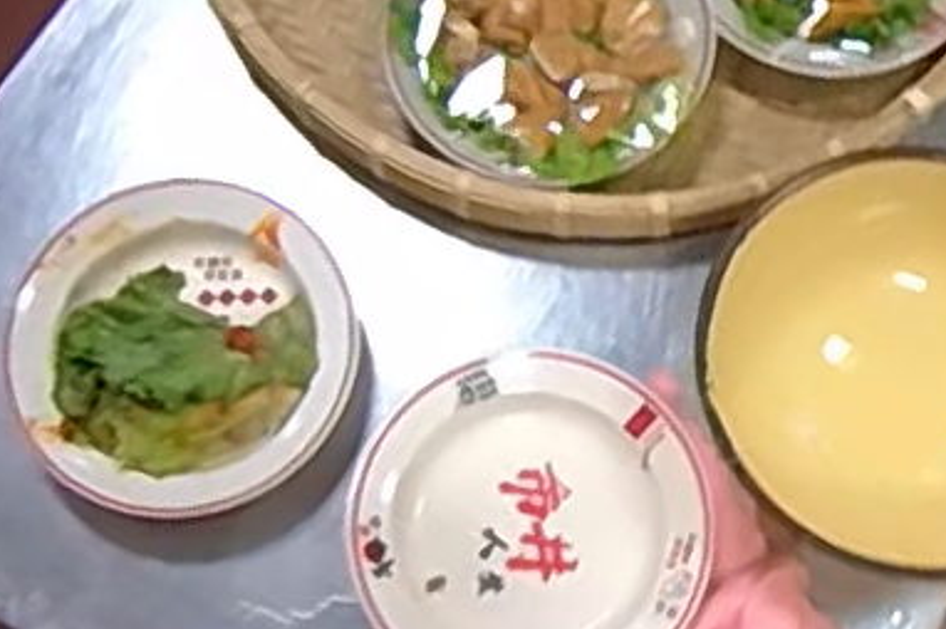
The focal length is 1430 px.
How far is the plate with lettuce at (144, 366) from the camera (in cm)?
64.1
